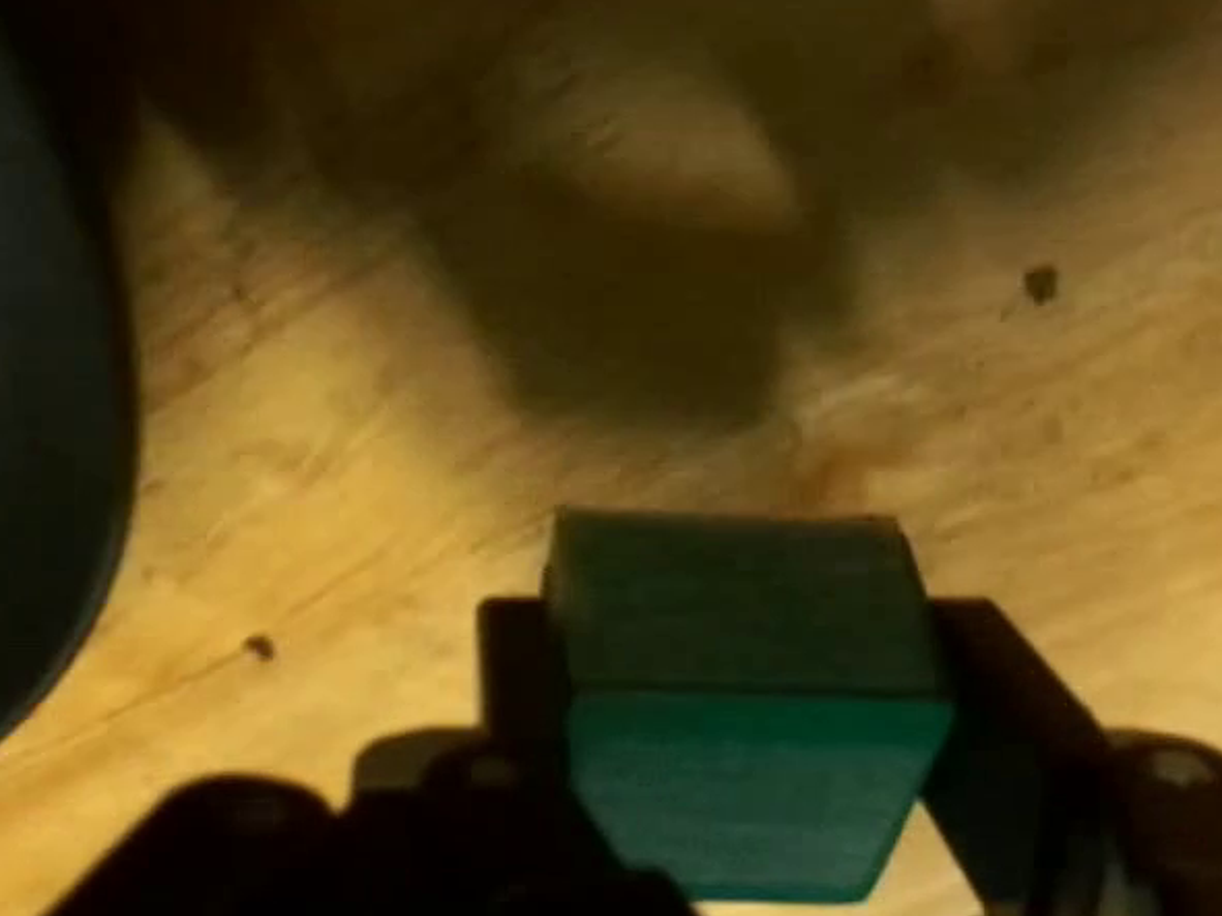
### How much jaw opening does the green block at (757, 764) require? Tell me briefly.
1.5 in

### How far into the scene is the green block at (757, 764), counting from the camera? Tell me briefly.
It's 6.0 in away.

